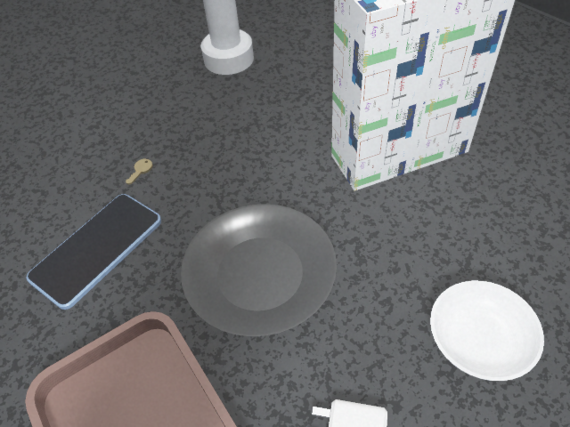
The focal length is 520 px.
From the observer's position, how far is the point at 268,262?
1.804ft

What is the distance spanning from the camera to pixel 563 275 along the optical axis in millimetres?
526

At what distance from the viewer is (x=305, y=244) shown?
0.554 metres

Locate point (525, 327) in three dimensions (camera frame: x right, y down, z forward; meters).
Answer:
(0.219, 0.105, 0.479)

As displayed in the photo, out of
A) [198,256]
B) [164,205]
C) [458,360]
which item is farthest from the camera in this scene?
[164,205]

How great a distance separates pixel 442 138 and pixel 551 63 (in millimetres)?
268

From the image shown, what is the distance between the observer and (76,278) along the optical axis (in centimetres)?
54.6

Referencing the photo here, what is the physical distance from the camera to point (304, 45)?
794mm

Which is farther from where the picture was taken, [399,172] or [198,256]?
[399,172]

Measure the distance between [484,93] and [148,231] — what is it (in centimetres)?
39.6

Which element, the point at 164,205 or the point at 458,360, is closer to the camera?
the point at 458,360

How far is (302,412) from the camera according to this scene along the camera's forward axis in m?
0.457

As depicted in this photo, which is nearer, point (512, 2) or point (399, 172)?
point (512, 2)

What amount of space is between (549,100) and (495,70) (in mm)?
86

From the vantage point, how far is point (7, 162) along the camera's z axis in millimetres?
672

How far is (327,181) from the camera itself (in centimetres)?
62.2

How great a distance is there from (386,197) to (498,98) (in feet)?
0.765

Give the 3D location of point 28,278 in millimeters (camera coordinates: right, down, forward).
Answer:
(-269, 69, 550)

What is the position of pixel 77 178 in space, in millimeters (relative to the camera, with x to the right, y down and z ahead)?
(-256, -43, 647)

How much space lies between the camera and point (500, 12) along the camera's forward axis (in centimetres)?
48.8

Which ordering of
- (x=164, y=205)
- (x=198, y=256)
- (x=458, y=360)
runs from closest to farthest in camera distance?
(x=458, y=360), (x=198, y=256), (x=164, y=205)

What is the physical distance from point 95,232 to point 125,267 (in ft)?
0.188

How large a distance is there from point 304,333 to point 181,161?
279mm
